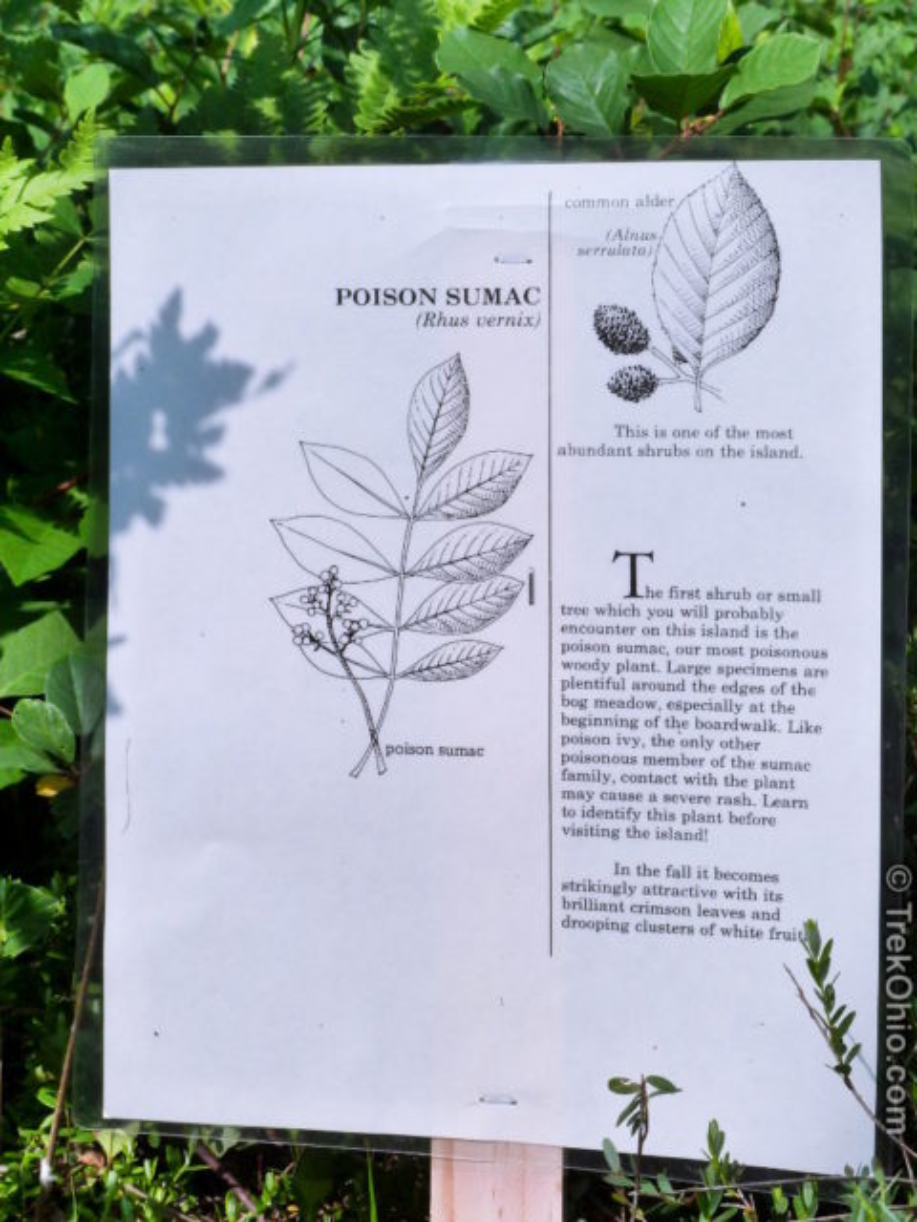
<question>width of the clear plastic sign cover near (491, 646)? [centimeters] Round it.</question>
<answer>22 cm.</answer>
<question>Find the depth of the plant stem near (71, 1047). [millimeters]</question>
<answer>645 mm.</answer>
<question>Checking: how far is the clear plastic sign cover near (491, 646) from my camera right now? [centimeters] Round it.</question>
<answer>60 cm.</answer>
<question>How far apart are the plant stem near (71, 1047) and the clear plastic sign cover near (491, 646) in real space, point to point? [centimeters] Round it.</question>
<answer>19 cm.</answer>
